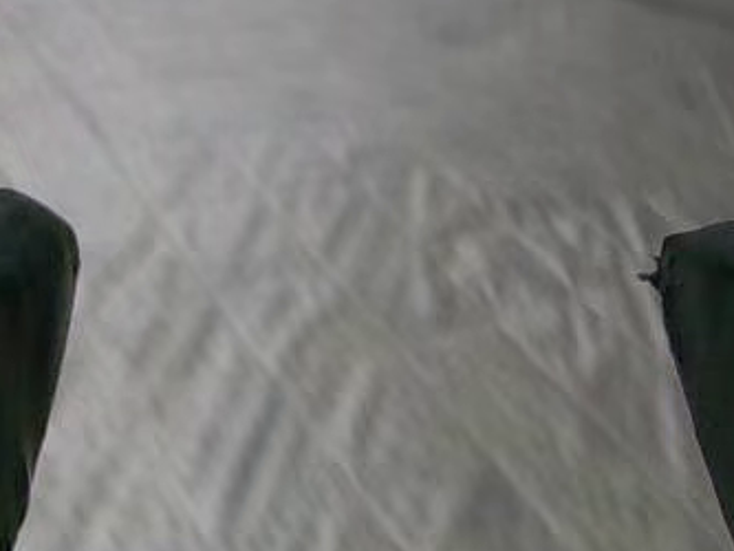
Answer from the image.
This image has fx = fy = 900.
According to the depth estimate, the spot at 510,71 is 1030 millimeters from the camera.
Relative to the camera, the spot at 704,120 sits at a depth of 1049 millimeters.
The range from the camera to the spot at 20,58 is 817 millimeters.
